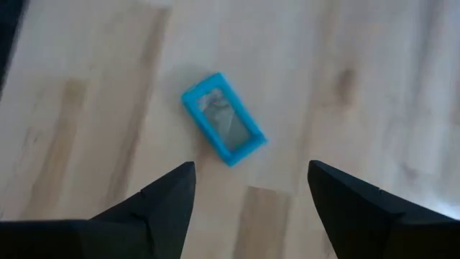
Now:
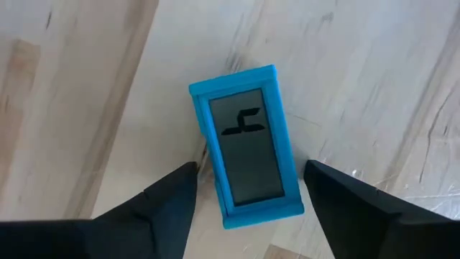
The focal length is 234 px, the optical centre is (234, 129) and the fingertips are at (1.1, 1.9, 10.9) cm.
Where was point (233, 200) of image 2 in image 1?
[227, 149]
